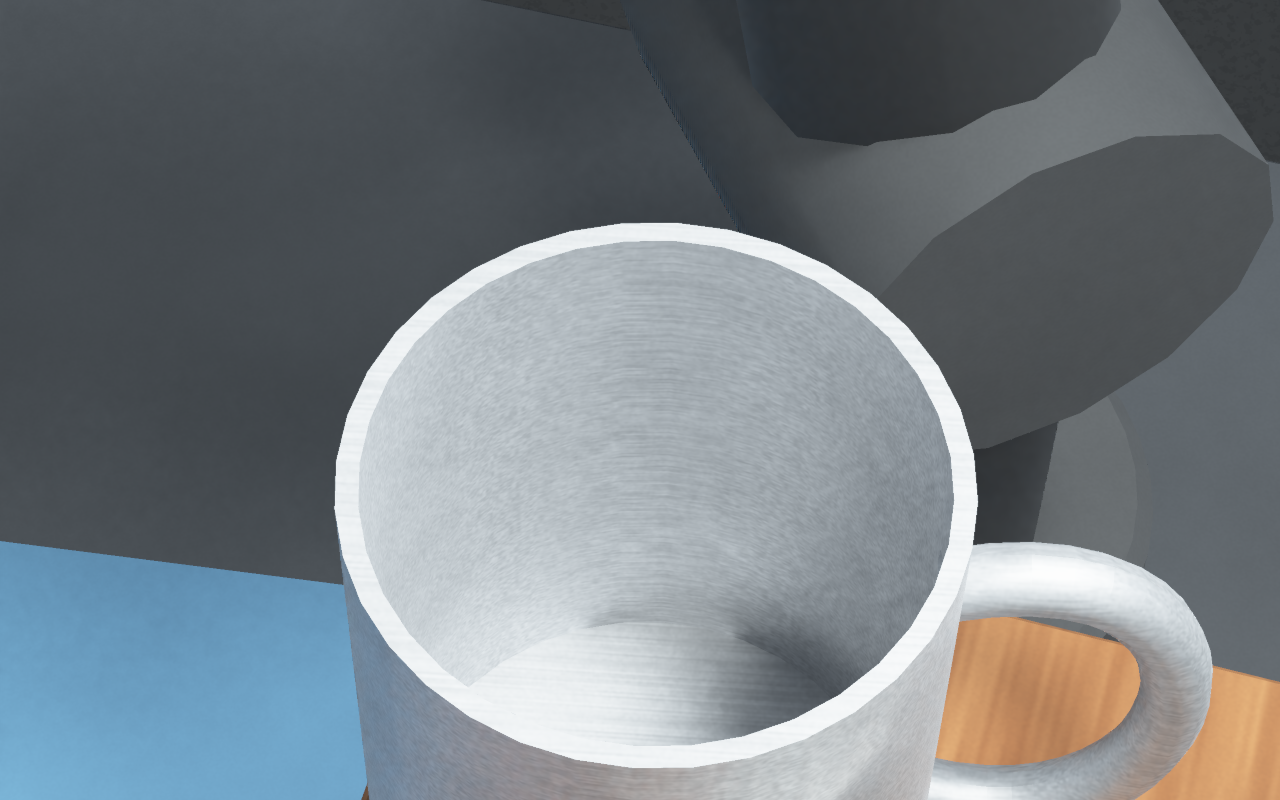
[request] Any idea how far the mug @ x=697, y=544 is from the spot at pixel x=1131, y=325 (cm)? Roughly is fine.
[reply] Looks like 15 centimetres.
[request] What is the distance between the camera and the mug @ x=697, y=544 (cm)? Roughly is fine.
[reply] The depth is 53 centimetres.
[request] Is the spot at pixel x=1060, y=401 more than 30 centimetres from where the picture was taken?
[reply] Yes.
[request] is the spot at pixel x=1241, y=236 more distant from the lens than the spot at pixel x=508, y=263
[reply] Yes.
